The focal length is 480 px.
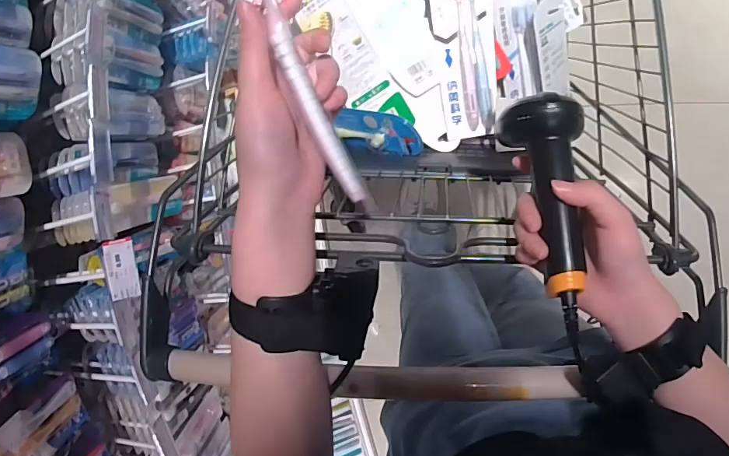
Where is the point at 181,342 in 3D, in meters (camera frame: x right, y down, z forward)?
(-0.297, 0.170, 0.695)

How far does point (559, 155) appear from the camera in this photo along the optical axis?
0.31 m

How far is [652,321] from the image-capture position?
0.28 meters

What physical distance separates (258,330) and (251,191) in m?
0.08

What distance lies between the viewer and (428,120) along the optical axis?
0.57 metres

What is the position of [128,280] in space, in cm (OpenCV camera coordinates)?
(-27.9, 5.6, 50.0)

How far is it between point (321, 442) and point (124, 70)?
0.58 metres

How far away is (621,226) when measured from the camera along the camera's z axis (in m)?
0.28

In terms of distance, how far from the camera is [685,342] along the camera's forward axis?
0.27 meters

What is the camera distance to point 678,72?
3.897 ft

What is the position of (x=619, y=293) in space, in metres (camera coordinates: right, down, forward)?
(0.171, 0.046, 0.289)

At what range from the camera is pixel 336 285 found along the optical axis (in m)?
0.30

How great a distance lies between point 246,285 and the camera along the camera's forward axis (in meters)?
0.28

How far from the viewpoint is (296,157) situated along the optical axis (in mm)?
271
